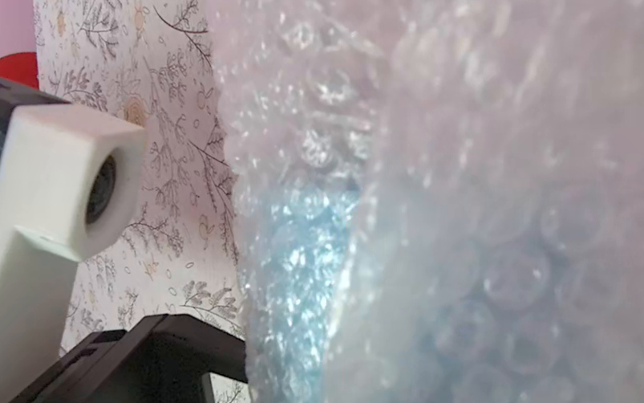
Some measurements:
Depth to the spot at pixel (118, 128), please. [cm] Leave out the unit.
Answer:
12.8
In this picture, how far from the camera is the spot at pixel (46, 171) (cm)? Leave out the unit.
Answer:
11.9
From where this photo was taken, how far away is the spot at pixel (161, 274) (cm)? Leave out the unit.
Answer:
36.8
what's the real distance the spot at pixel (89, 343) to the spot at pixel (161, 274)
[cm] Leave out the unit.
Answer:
19.7
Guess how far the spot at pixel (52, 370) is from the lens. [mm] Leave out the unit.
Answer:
153
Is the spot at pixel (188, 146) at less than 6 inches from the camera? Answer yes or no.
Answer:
No
